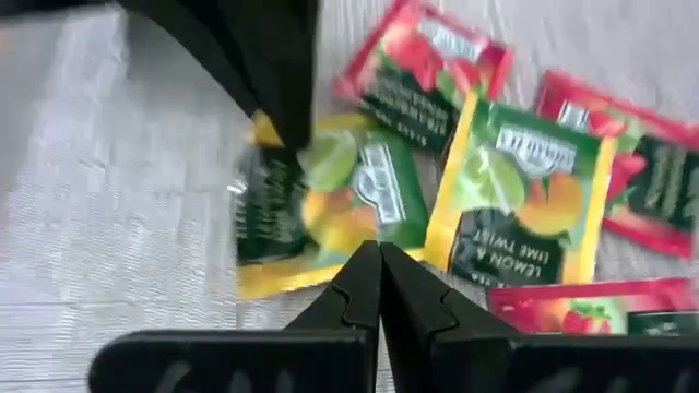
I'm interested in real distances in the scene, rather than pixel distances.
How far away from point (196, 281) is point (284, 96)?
74 millimetres

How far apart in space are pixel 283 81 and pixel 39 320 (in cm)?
11.9

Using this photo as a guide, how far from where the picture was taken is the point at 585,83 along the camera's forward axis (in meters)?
0.172

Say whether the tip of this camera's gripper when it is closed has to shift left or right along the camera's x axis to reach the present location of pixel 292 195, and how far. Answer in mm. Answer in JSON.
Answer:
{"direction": "left", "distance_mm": 34}

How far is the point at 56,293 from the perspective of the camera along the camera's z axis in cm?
12.5

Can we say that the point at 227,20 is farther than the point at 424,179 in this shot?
No

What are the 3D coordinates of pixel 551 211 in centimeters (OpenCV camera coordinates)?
(8.1, 0.5, 14.3)

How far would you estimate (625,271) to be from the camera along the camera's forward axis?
0.140m

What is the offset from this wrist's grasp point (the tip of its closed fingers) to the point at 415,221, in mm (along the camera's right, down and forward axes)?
(15, -10, 32)

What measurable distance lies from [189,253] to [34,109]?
0.097 metres

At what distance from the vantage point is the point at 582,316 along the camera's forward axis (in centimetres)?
13.0

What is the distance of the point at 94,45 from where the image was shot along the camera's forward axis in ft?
0.537

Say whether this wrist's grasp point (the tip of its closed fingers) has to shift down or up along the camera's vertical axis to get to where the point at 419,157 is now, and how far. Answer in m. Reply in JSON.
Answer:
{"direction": "up", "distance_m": 0.037}

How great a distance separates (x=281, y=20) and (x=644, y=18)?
0.661 feet

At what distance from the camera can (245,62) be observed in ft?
0.370

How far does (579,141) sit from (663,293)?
2.68 inches

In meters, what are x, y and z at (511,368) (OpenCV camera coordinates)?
(0.017, 0.018, 0.038)

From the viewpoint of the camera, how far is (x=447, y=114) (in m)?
0.156

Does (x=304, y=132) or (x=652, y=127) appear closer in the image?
(x=304, y=132)

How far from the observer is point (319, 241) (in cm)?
13.5

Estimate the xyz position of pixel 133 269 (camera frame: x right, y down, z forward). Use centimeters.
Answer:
(-8.1, 2.6, 13.0)

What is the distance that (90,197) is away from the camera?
13.8cm

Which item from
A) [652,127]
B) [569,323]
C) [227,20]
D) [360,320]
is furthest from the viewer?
[652,127]

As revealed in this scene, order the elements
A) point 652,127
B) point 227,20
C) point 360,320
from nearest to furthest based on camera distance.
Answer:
point 360,320 < point 227,20 < point 652,127

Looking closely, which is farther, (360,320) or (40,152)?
(40,152)

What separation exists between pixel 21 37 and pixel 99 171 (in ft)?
0.277

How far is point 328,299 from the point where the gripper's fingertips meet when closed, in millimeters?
44
